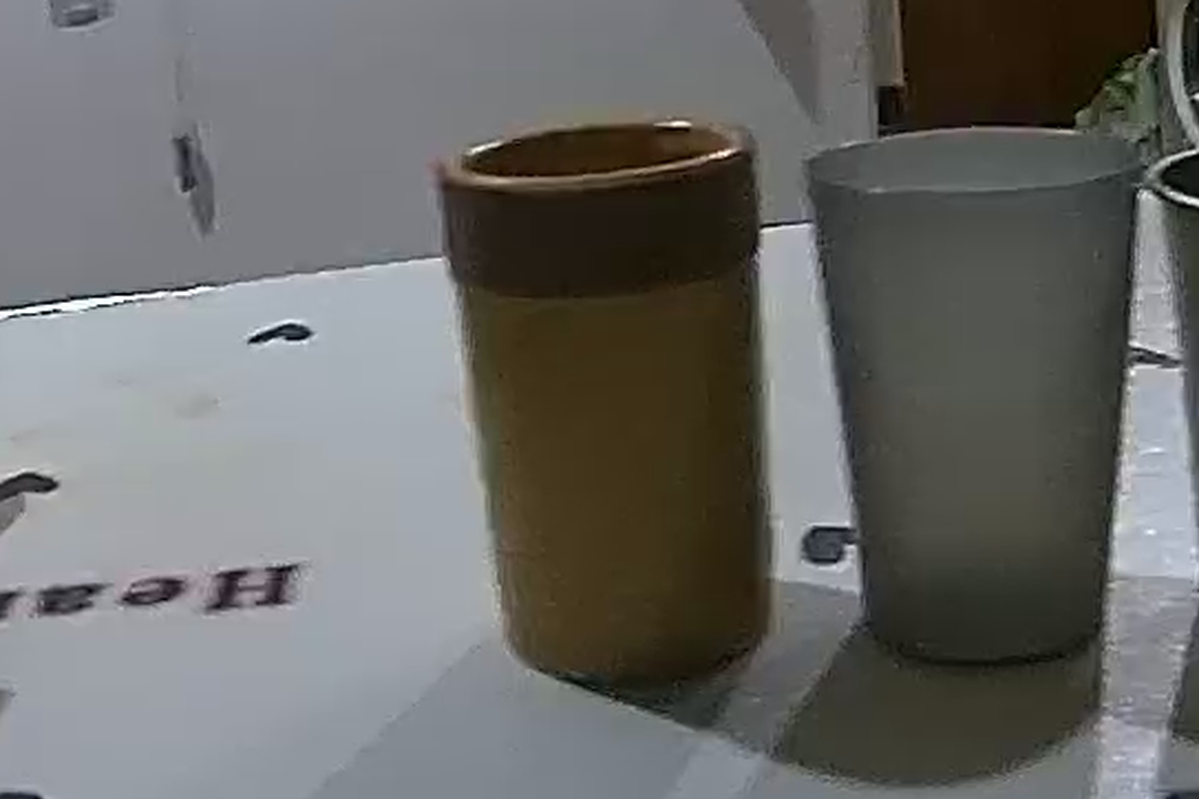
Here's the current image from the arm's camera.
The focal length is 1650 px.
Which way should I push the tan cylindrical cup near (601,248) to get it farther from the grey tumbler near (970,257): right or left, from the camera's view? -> left
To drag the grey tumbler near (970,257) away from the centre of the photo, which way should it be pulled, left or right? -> right
